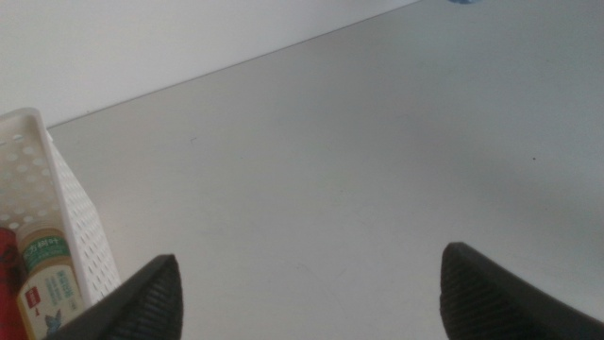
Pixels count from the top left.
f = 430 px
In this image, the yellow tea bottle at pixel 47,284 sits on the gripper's left.
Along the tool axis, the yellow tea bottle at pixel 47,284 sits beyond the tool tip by 21.3 cm.
